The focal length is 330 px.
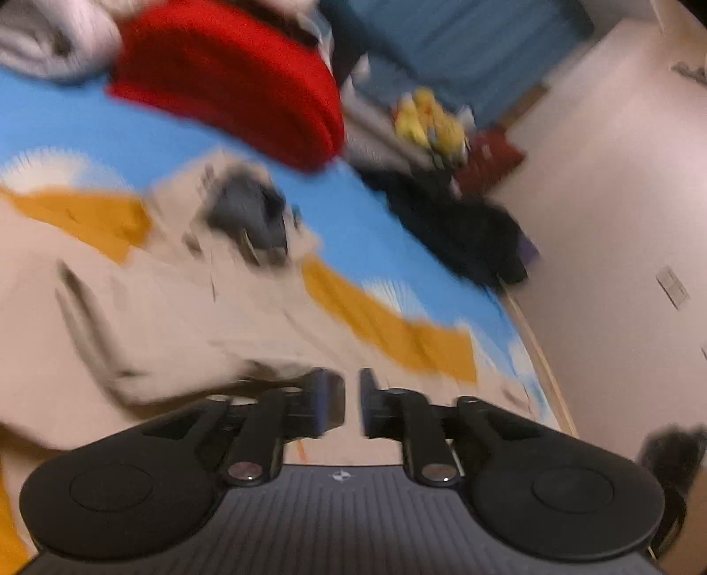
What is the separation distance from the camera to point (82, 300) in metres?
0.233

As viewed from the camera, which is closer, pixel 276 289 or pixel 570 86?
pixel 276 289

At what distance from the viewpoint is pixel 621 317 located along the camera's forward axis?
1024mm

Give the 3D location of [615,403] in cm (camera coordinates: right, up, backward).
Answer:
(108.8, -43.4, -94.1)

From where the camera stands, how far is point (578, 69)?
1149mm

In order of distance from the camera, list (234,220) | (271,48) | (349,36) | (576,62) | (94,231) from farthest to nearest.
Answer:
(576,62) > (349,36) > (271,48) > (234,220) > (94,231)

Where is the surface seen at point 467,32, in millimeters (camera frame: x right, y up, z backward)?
(729, 1572, -1398)

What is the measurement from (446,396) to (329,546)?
0.524 m

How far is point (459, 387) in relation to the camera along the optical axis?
0.545 meters

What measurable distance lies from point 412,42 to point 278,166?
1457 mm

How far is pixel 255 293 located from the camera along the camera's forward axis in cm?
41.5

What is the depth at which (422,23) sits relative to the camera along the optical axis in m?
1.351

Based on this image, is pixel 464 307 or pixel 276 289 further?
pixel 464 307

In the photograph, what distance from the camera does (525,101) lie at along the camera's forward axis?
5.472 ft

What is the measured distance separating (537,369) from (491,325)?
254mm

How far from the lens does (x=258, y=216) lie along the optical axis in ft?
1.456

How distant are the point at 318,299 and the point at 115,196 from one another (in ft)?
1.105

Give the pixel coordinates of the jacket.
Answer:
(168,319)
